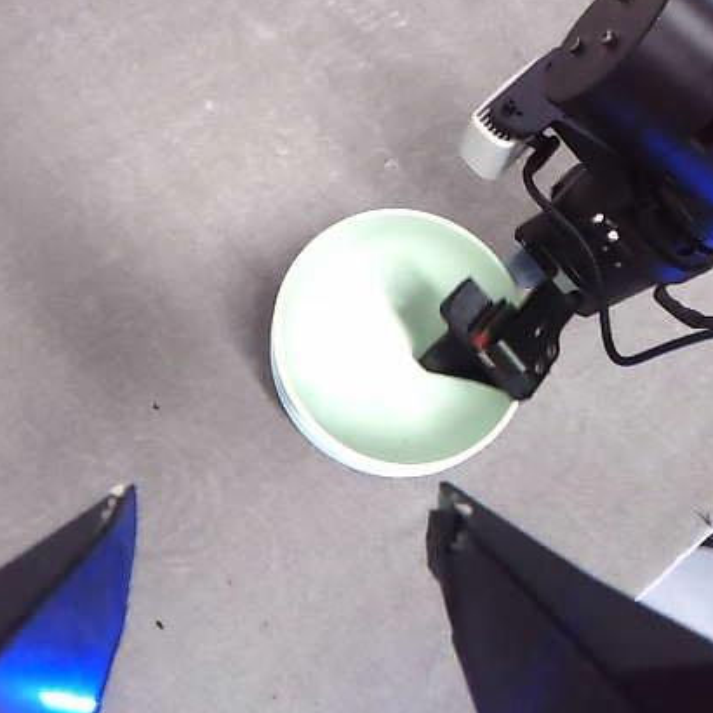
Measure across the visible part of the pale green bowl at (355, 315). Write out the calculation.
Actual span ≈ 14.3 cm
Edges: (392, 475), (396, 209)
Apparent span = √((396 − 392)² + (475 − 209)²) = 266 px
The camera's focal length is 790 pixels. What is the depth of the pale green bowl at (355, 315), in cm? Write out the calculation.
Depth = focal length × actual span / apparent span = 790 × 14.3 / 266 = 42.5 cm
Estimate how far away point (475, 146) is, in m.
0.38
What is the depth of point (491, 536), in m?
0.11
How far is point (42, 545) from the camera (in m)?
0.10
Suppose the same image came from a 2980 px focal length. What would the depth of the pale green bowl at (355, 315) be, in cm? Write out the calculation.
Depth = focal length × actual span / apparent span = 2980 × 14.3 / 266 = 160.2 cm
